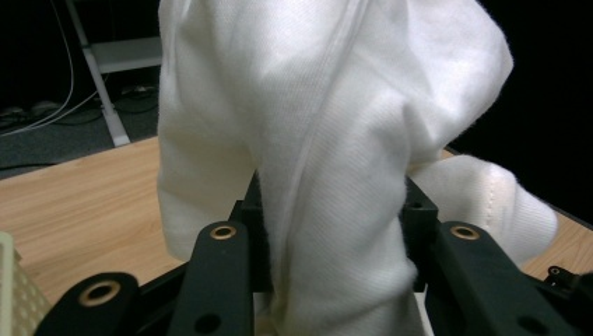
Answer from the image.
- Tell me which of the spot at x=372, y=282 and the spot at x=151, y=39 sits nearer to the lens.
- the spot at x=372, y=282
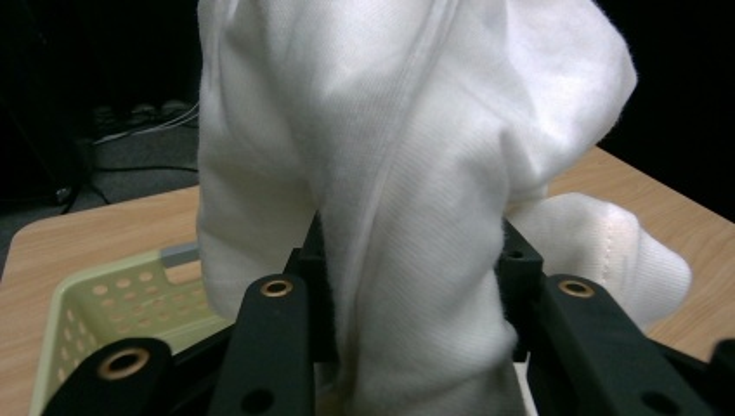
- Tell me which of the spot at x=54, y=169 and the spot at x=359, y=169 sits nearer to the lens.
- the spot at x=359, y=169
